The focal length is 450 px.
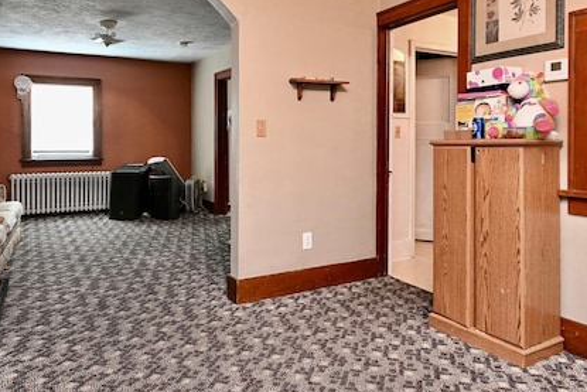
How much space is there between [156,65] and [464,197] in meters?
6.42

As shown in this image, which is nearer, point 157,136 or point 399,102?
point 399,102

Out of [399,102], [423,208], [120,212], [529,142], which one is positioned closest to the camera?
[529,142]

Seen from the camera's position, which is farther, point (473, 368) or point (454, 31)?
point (454, 31)

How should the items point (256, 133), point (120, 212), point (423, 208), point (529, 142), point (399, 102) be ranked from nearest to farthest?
point (529, 142) → point (256, 133) → point (399, 102) → point (423, 208) → point (120, 212)

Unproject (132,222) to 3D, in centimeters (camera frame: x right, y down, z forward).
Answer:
(-222, 35, 639)

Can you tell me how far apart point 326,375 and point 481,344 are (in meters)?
0.88

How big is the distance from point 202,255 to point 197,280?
0.85 meters

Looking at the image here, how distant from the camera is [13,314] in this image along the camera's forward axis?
3.02 m

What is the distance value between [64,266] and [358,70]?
10.2 ft

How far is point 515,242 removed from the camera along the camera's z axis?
2270 millimetres

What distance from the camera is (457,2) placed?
9.49ft

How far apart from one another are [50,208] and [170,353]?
5358 millimetres

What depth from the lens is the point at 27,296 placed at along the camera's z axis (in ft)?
11.1

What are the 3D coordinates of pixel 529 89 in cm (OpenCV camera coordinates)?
(125, -56, 234)

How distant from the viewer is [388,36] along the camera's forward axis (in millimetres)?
3622

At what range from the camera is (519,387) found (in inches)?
82.3

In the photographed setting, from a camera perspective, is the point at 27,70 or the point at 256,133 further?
the point at 27,70

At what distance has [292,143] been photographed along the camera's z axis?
3.34 meters

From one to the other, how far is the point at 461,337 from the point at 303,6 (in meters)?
2.47

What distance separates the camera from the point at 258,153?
321 cm

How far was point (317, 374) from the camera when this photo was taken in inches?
87.7

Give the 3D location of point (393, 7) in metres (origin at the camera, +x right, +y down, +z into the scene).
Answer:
(0.79, -1.48, 3.44)
